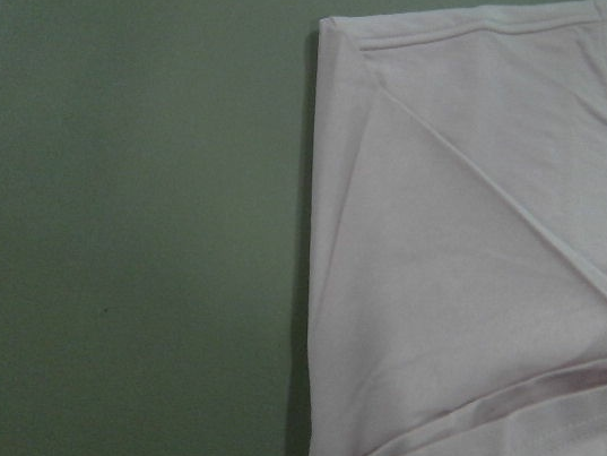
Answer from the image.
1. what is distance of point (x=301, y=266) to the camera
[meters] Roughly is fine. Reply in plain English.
The range from the camera to point (x=301, y=266) is 0.18 m.
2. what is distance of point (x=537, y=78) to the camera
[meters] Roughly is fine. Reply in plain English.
The range from the camera to point (x=537, y=78) is 0.22 m.
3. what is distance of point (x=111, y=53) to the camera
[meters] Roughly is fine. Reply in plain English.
The range from the camera to point (x=111, y=53) is 0.19 m.
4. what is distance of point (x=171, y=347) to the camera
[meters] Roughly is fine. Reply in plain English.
The range from the camera to point (x=171, y=347) is 0.17 m.
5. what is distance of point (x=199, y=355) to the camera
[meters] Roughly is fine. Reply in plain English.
The range from the camera to point (x=199, y=355) is 0.17 m.
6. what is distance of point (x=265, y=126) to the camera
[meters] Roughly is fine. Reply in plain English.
The range from the camera to point (x=265, y=126) is 0.20 m.
